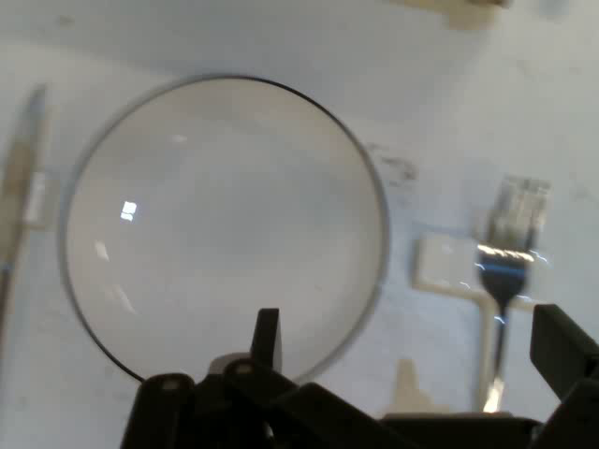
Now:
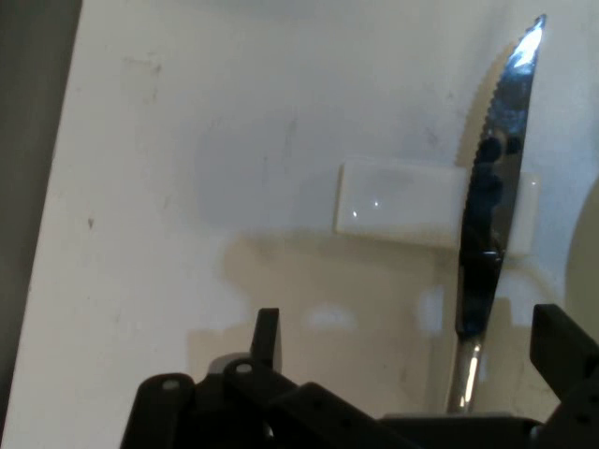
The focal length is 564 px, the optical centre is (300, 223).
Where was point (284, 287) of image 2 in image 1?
out of view
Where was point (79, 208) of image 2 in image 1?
out of view
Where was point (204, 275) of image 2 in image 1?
out of view
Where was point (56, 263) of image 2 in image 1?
out of view
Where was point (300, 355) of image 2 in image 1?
out of view
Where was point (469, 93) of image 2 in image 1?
[28, 132]
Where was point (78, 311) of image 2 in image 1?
out of view
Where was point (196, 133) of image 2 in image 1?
out of view
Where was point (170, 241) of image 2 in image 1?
out of view
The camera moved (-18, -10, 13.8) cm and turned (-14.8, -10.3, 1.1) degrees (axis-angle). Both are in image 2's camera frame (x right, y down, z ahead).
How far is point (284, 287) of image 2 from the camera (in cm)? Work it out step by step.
In image 1: out of view, so can't triangulate
Estimated depth ≈ 25.0 cm
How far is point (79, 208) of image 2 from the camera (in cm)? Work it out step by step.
In image 1: out of view, so can't triangulate
Estimated depth ≈ 27.2 cm
